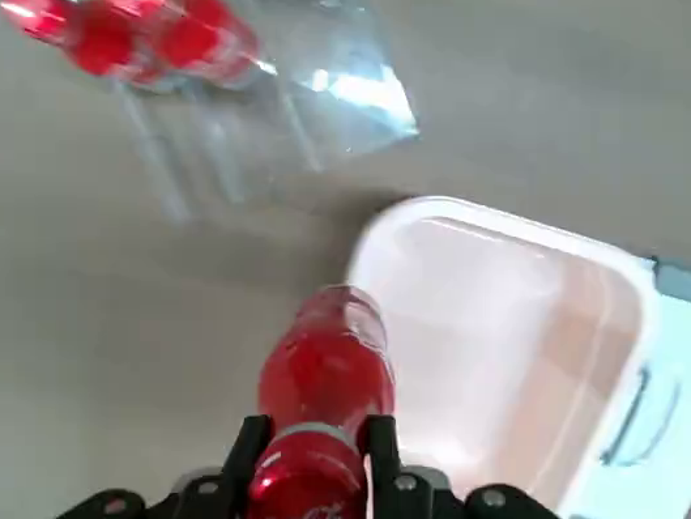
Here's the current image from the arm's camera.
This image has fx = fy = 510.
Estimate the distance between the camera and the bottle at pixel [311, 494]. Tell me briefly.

Close to 11.1 centimetres.

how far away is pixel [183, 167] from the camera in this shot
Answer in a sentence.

It's 50.7 centimetres away.

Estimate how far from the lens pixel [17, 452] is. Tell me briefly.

Depth: 59.6 centimetres.

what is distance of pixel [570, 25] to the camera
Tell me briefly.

Approximately 45.8 centimetres.

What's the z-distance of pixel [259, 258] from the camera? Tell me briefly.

Around 52.6 centimetres.

